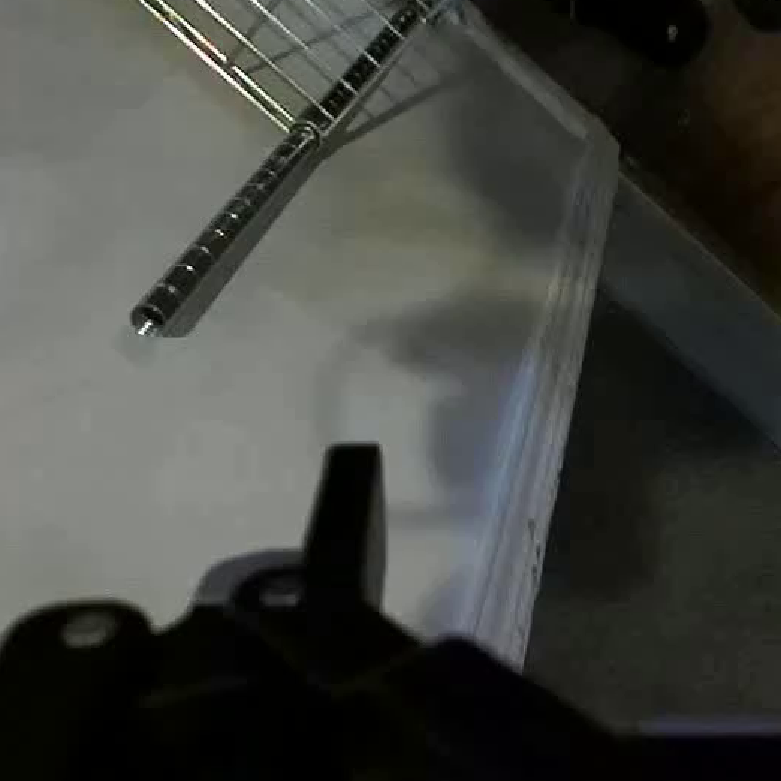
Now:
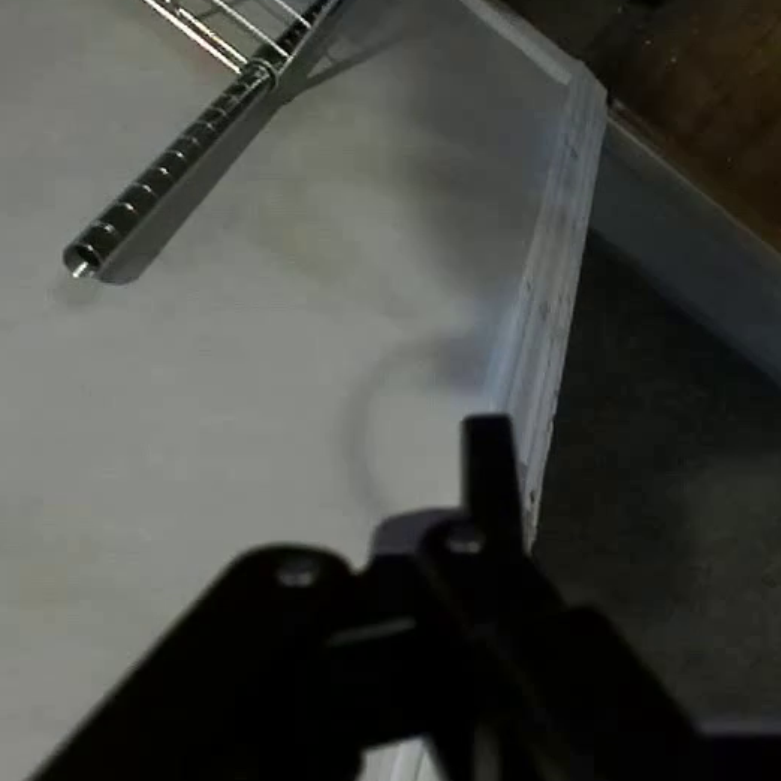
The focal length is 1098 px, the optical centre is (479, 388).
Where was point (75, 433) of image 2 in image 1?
[133, 478]
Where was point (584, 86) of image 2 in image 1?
[599, 141]
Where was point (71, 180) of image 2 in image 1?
[132, 233]
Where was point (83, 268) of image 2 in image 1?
[147, 326]
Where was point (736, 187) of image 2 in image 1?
[738, 244]
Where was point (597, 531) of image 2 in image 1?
[583, 566]
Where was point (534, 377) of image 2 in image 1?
[544, 433]
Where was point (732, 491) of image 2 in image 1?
[715, 534]
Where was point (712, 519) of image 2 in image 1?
[694, 560]
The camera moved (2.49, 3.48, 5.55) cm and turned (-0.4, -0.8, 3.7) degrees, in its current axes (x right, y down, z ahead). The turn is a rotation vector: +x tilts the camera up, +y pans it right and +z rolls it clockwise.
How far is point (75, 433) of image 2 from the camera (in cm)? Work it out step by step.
Match in image 1: (133, 478)
Lens distortion: small
Corrected for the turn = (133, 478) rotated by (0.4, 0.8, -3.7) degrees = (156, 491)
Parallax in x = 156 - 75 = 81 px
Pixels from centre = 156 - 479 = -323 px
Depth = (focal length · move right - pixels from centre · move ahead) / parallax = (1098 · 2.49 - (-323) · 5.55) / 81 = (2734.02 - (-1792.65)) / 81 = 4526.67 / 81 = 55.9 cm
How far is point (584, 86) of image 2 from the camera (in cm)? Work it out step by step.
Match in image 1: (599, 141)
Lens distortion: small
Corrected for the turn = (599, 141) rotated by (0.4, 0.8, -3.7) degrees = (598, 125)
Parallax in y = 125 - 86 = 39 px
Pixels from centre = 125 - 388 = -263 px
Depth = (focal length · move down - pixels from centre · move ahead) / parallax = (1098 · 3.48 - (-263) · 5.55) / 39 = (3821.04 - (-1459.65)) / 39 = 5280.69 / 39 = 135.4 cm
